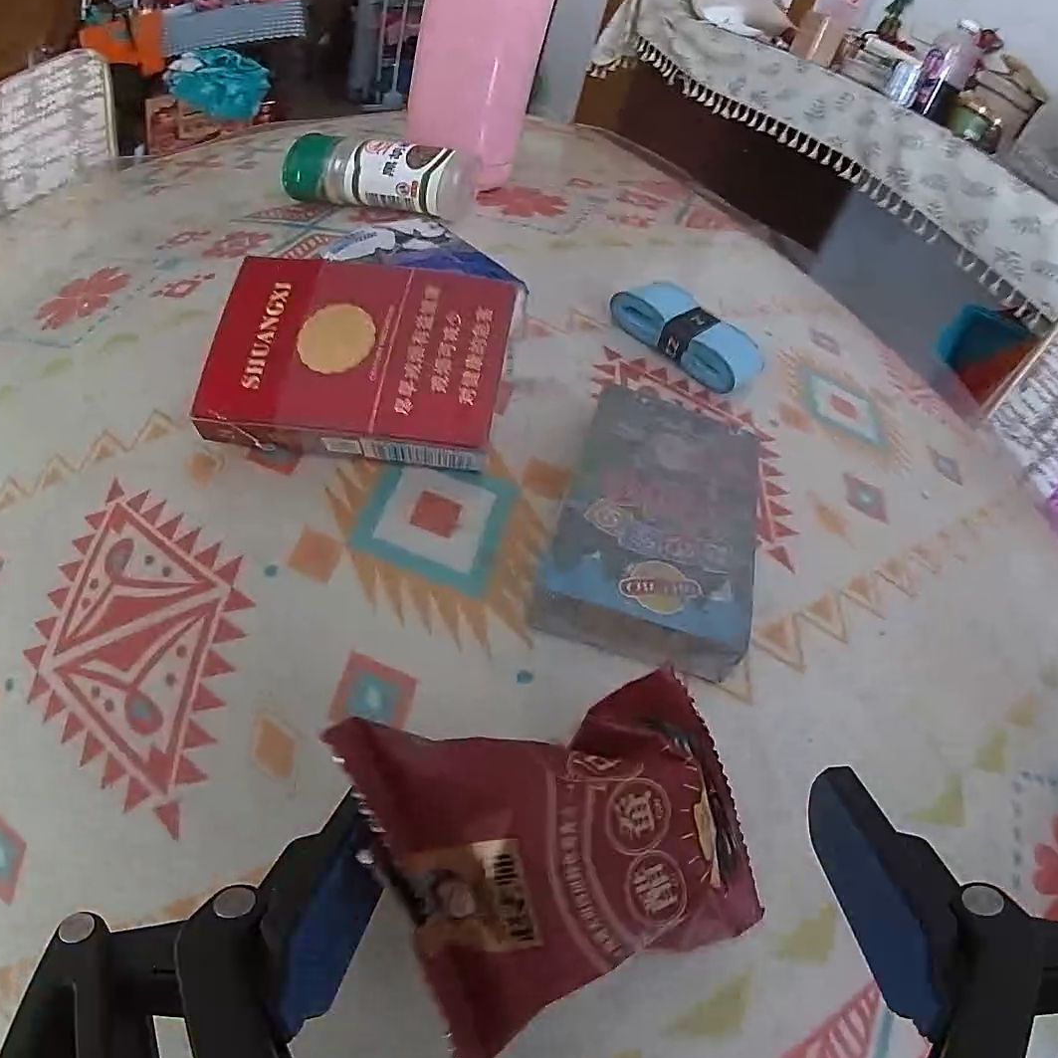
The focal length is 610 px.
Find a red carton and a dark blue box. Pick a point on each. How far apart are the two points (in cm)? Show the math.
Red carton: at (358, 358), depth ≈ 14.8 cm
Dark blue box: at (654, 525), depth ≈ 16.0 cm
Offset across the image ≈ 9.3 cm
Depth offset = 16.0 - 14.8 = 1.2 cm
Straight-line distance = √(offset across the image² + depth offset²) = √(9.3² + 1.2²) = 9.4 cm
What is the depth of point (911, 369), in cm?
30.2
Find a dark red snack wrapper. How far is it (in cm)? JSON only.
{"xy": [574, 855], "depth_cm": 9.7}
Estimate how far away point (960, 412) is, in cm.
29.3
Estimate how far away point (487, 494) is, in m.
0.175
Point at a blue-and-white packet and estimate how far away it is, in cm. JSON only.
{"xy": [455, 253], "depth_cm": 20.0}
